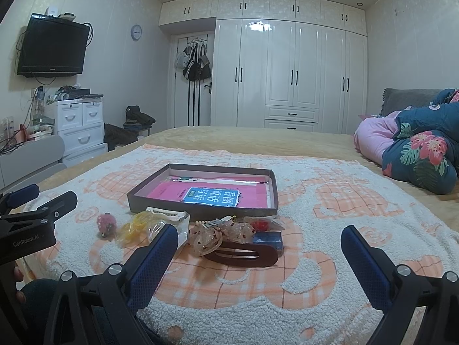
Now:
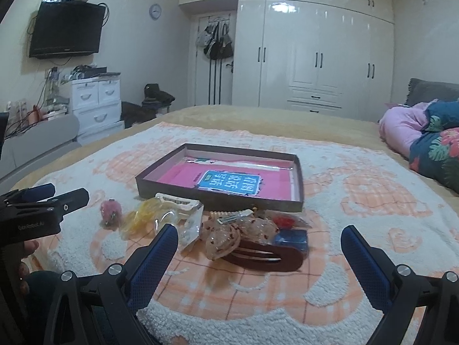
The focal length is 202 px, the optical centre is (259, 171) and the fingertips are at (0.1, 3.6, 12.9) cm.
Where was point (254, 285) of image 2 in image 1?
[237, 278]
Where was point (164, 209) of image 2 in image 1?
[155, 220]
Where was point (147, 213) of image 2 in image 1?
[140, 223]
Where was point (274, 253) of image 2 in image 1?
[252, 251]
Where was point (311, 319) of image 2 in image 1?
[289, 304]
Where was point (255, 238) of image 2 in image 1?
[235, 239]
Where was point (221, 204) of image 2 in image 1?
[205, 214]
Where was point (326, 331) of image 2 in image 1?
[304, 314]
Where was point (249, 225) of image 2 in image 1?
[229, 227]
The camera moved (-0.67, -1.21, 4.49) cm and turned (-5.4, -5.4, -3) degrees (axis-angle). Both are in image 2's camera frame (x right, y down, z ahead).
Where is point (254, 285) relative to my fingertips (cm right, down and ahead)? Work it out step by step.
Match in image 1: (237, 278)
Lens distortion: large, but it has little effect on this depth
Without the rotation = (237, 278) rotated by (5.4, 5.4, 3) degrees = (252, 253)
Parallax in y = 253 - 285 = -32 px
Pixels from centre = 253 - 171 = 82 px
Depth = (focal length * move down - pixels from centre * move ahead) / parallax = (202 * (-1.21) - 82 * 4.49) / (-32) = (-244.42 - 368.18) / (-32) = -612.6 / (-32) = 19.1 cm
Right of the camera ≈ -0.5 cm
Down from the camera ≈ 12.1 cm
Offset = (right, down, depth) - fingertips = (-0.5, 12.1, 19.1) - (0.1, 3.6, 12.9) = (-0.6, 8.5, 6.2) cm
If I closed now, would that point be between the fingertips? no
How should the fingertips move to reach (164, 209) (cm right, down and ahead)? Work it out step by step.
Match in image 1: (155, 220)
Lens distortion: too large to triangulate
Depth by eye ≈ 26.9 cm
Right of the camera ≈ -13.9 cm
Down from the camera ≈ 5.6 cm
Offset = (right, down, depth) - fingertips = (-13.9, 5.6, 26.9) - (0.1, 3.6, 12.9) = (-14.0, 2.0, 14.0) cm
If I closed now, would that point be between the fingertips? no
